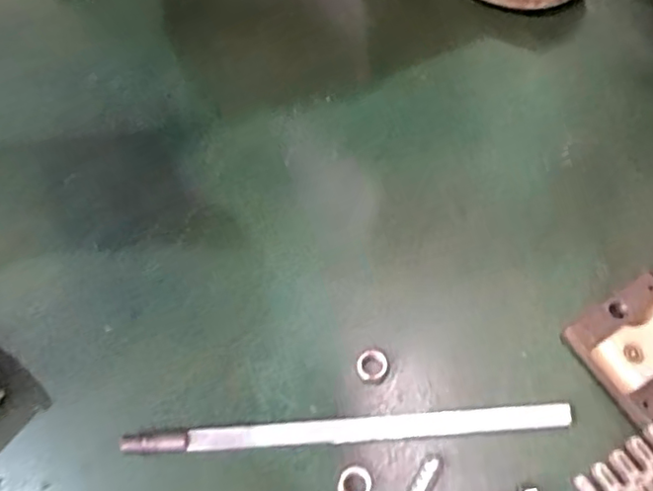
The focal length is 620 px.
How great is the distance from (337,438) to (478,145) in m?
0.220

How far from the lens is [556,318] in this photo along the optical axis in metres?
0.373

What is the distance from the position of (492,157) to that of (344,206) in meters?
0.109

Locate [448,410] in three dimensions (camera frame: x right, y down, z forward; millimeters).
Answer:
(71, 97, 359)

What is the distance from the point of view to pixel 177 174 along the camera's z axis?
44.5 centimetres

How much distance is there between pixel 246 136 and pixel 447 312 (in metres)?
0.192

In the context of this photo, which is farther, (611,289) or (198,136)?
(198,136)

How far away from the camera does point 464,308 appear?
38.6cm

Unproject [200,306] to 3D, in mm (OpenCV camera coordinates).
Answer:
(-81, 39, 403)

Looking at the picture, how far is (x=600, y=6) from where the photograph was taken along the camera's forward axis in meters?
0.476

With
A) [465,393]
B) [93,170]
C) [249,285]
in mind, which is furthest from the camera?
[93,170]

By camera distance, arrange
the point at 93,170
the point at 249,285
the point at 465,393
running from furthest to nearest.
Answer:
1. the point at 93,170
2. the point at 249,285
3. the point at 465,393

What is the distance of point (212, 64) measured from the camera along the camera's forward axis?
19.42 inches

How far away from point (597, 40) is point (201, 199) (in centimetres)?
31.7

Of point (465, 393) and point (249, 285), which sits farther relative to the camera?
point (249, 285)

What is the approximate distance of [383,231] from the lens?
0.411 m

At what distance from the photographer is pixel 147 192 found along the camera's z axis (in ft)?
1.446

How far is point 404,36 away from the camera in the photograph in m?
0.482

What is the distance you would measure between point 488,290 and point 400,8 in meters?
0.246

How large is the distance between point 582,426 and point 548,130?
0.672 feet

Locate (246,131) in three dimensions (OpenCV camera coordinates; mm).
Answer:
(-58, -82, 456)

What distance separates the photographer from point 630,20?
46.9cm
